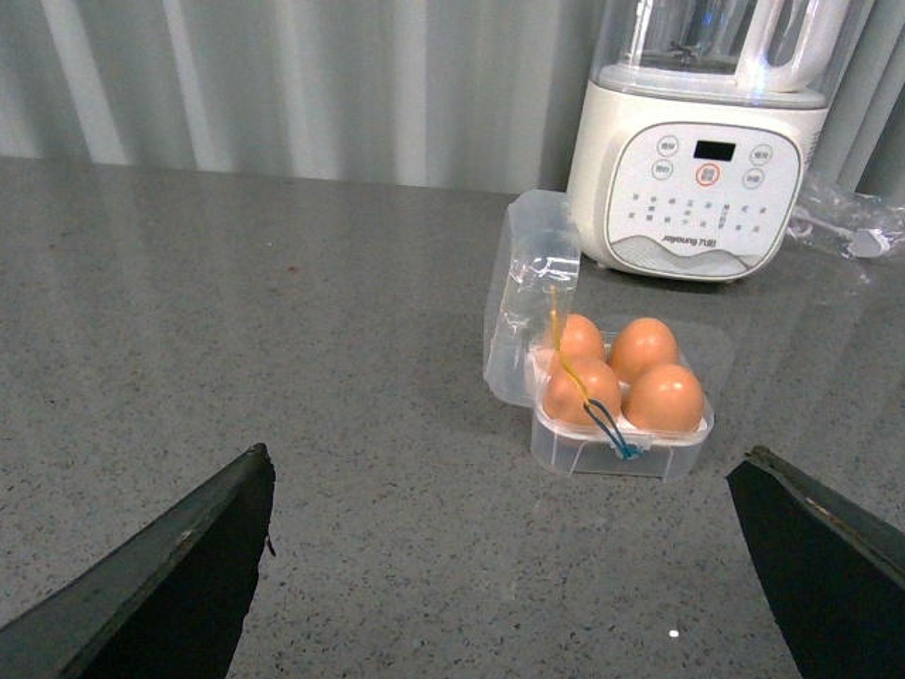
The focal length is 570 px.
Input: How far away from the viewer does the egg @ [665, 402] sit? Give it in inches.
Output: Close to 12 inches.
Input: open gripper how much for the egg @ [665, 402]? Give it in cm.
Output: Probably around 4 centimetres.
